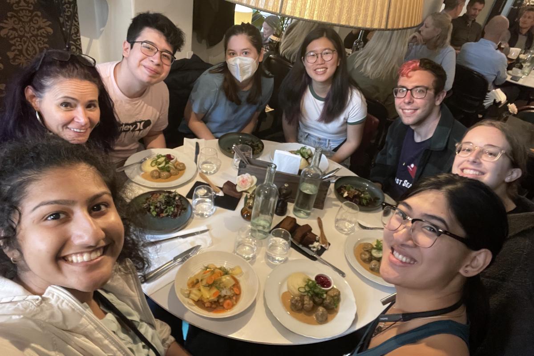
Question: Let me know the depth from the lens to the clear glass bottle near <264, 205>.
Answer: It's about 3.6 ft away.

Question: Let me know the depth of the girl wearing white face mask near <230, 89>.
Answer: It's about 5.6 ft away.

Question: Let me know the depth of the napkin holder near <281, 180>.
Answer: It's about 4.1 ft away.

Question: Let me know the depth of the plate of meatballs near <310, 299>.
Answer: It's about 3.1 ft away.

